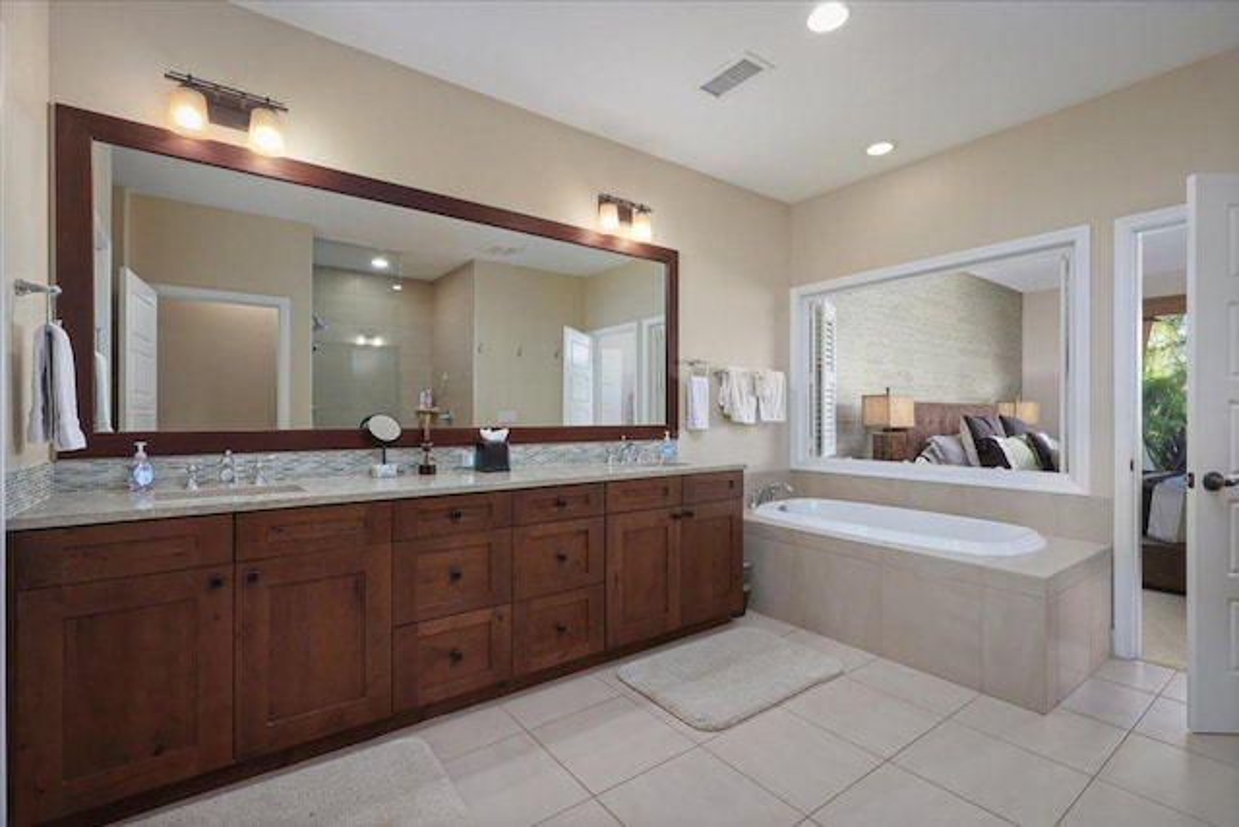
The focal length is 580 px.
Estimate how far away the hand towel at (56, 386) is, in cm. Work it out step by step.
Edges: (56, 320), (56, 451)
Physical size ≈ 37.4 cm
Size in pixels = 451 - 320 = 131 px
Distance from the camera = focal length · physical size / size in pixels = 580 · 37.4 / 131 = 165.6 cm
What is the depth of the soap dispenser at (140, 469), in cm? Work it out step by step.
Edges: (144, 441), (139, 490)
Physical size ≈ 17.5 cm
Size in pixels = √((144 - 139)² + (490 - 441)²) = 49 px
Distance from the camera = focal length · physical size / size in pixels = 580 · 17.5 / 49 = 207.1 cm
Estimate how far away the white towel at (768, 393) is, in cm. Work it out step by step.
Edges: (770, 369), (770, 423)
Physical size ≈ 38.3 cm
Size in pixels = 423 - 369 = 54 px
Distance from the camera = focal length · physical size / size in pixels = 580 · 38.3 / 54 = 411.4 cm
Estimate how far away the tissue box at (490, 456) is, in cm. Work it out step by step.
Edges: (474, 456), (510, 456)
Physical size ≈ 17.0 cm
Size in pixels = 510 - 474 = 36 px
Distance from the camera = focal length · physical size / size in pixels = 580 · 17.0 / 36 = 273.9 cm
